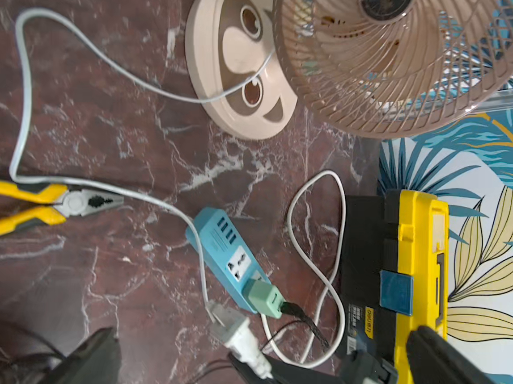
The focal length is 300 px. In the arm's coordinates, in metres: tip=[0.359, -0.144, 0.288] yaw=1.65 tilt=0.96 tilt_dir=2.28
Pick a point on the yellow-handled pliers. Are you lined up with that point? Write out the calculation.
Yellow-handled pliers: pixel (65, 202)
Spot straight below the gripper: (37, 237)
Offset right in the image ≈ 0.016 m
Offset up in the image ≈ 0.030 m
Image right, in the arm's axes = (cos(yaw), sin(yaw)) = (cos(1.65), sin(1.65)) = (-0.079, 0.997)
Image up, in the arm's axes = (-sin(yaw), cos(yaw)) = (-0.997, -0.079)
Move = offset right · image right + offset up · image up = 0.016 · (-0.079, 0.997) + 0.030 · (-0.997, -0.079) = (-0.031, 0.014) m
New position = tip + move = (0.359, -0.144) + (-0.031, 0.014) = (0.328, -0.130) m
Length of the move = √((-0.031)² + 0.014²) = 0.034 m
Lined up (within 0.02 m)? 0.034 ≥ 0.02, so no
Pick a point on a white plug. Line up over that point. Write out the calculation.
White plug: pixel (229, 329)
Spot straight below the gripper: (37, 237)
Offset right in the image ≈ 0.051 m
Offset up in the image ≈ -0.036 m
Image right, in the arm's axes = (cos(yaw), sin(yaw)) = (cos(1.65), sin(1.65)) = (-0.079, 0.997)
Image up, in the arm's axes = (-sin(yaw), cos(yaw)) = (-0.997, -0.079)
Move = offset right · image right + offset up · image up = 0.051 · (-0.079, 0.997) + (-0.036) · (-0.997, -0.079) = (0.032, 0.054) m
New position = tip + move = (0.359, -0.144) + (0.032, 0.054) = (0.391, -0.090) m
Length of the move = √(0.032² + 0.054²) = 0.063 m
Lined up already (within 0.02 m)? 0.063 ≥ 0.02, so no
